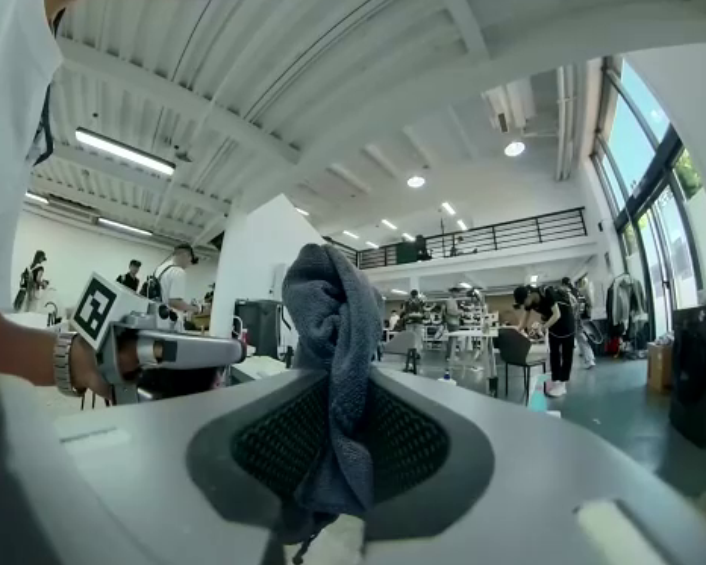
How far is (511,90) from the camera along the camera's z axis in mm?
3094

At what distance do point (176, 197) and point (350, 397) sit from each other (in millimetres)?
4073

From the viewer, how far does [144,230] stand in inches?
147.23

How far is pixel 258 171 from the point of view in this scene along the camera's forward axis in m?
2.584

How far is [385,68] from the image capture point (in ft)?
4.080

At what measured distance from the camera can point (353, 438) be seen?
0.100 metres

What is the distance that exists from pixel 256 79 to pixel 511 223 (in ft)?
22.487

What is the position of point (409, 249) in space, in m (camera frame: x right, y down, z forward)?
(1.989, -1.147, 7.804)

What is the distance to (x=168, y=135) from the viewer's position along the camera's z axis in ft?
5.789

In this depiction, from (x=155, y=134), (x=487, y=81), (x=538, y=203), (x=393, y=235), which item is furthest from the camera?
(x=393, y=235)

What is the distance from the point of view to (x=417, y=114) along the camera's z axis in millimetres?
1420

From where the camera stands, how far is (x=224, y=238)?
3165 mm

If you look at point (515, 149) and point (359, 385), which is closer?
point (359, 385)

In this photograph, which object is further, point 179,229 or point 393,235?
point 393,235

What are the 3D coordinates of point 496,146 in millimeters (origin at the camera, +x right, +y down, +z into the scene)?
(4241, -3875, 5375)

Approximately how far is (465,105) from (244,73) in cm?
542.7

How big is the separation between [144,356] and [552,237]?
7.334 meters

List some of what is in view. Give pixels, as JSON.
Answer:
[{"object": "cloth", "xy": [338, 349]}]
